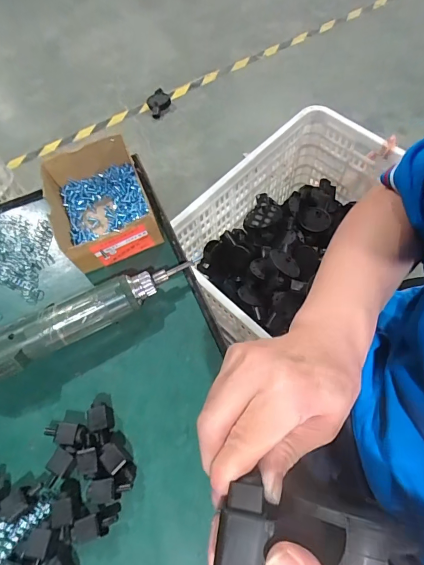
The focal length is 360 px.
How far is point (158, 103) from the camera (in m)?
1.73
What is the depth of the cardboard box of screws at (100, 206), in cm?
43.0
